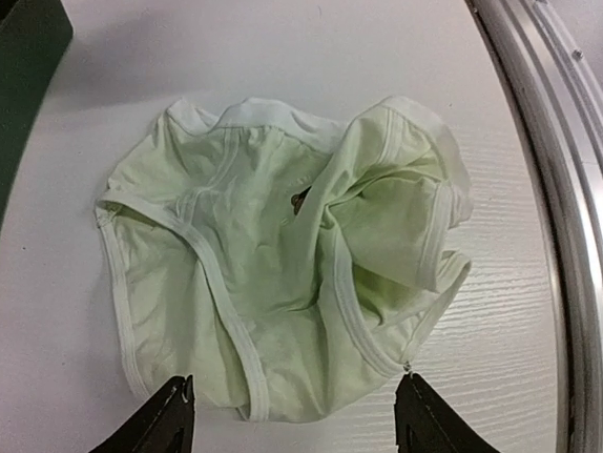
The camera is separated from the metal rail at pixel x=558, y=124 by 21.9cm.
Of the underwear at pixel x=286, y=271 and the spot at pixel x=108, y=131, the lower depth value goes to the underwear at pixel x=286, y=271.
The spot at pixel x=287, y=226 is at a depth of 19.0cm.
